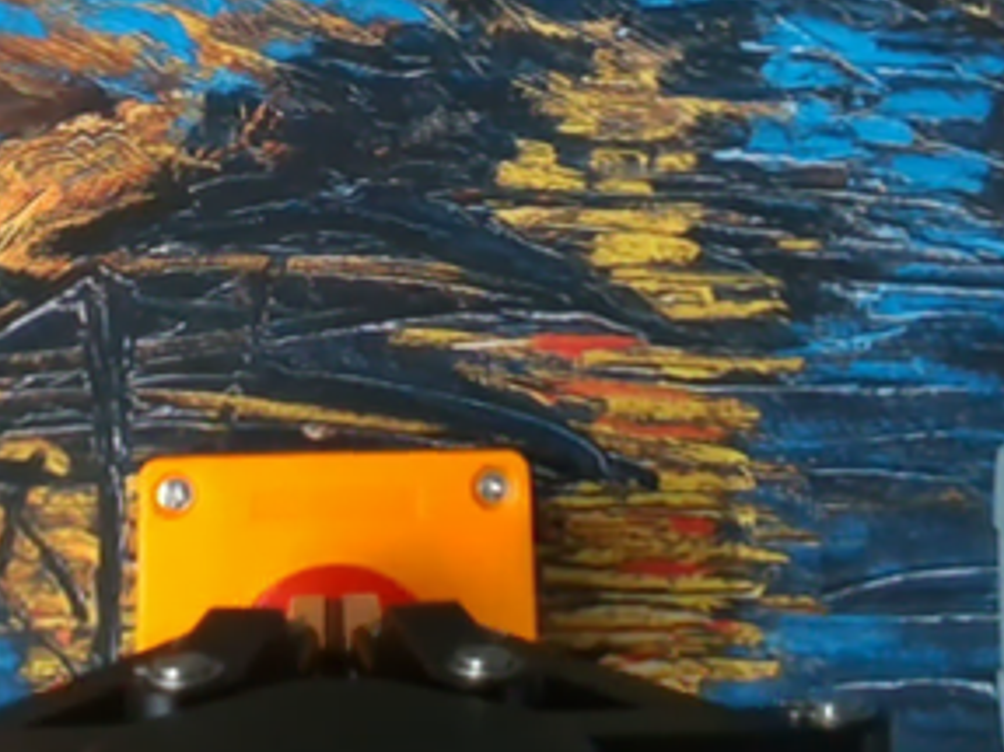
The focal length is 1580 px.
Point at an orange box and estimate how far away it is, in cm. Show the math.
Location: (411, 515)
Edge pixels: (139, 553), (530, 542)
Size in pixels = √((530 − 139)² + (553 − 542)²) = 391 px
True size ≈ 7.1 cm
Distance from the camera = focal length × true size / size in pixels = 1580 × 7.1 / 391 = 28.7 cm
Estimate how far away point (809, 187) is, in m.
0.36
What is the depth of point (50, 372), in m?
0.35
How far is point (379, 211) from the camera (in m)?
0.36
